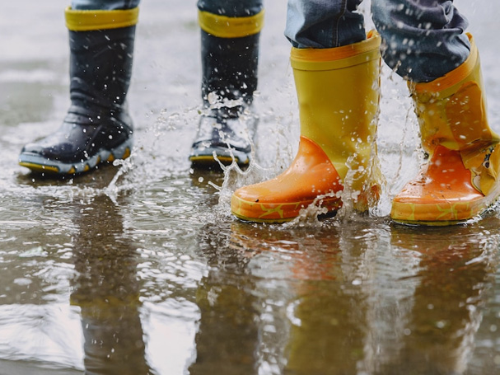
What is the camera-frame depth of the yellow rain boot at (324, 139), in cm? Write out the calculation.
Edges: (292, 47), (292, 219)
Actual size across the line of sight ~ 23.4 cm
Apparent size = 219 - 47 = 172 px
Focal length ~ 2450 px
Distance from the camera = focal length * actual size / apparent size = 2450 * 23.4 / 172 = 333.3 cm
